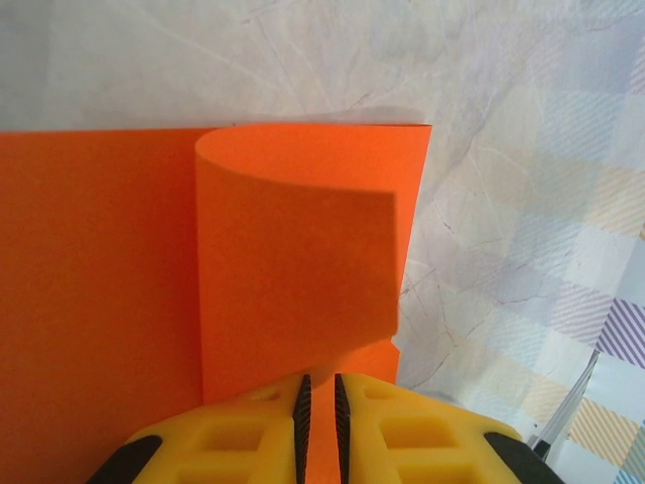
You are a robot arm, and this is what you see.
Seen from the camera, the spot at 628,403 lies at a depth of 57cm.
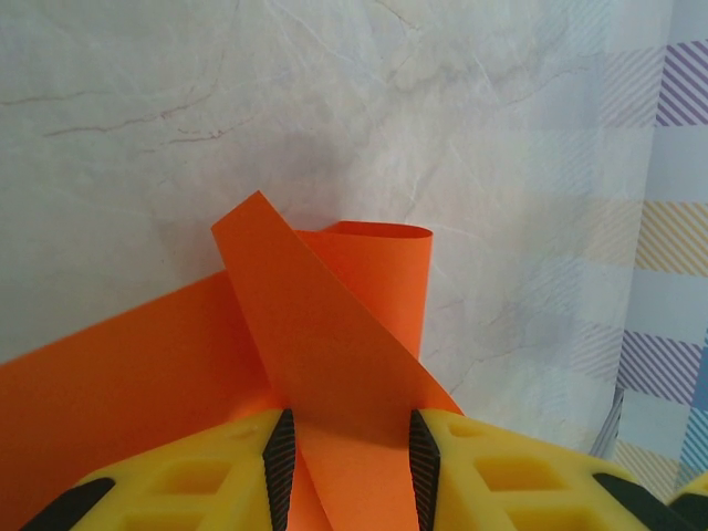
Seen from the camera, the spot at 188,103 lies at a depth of 8cm.
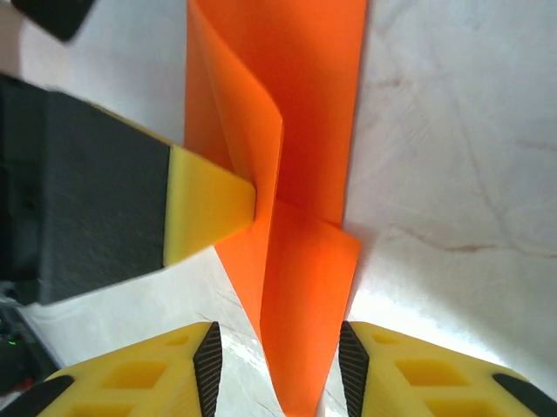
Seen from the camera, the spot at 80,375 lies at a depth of 6cm.
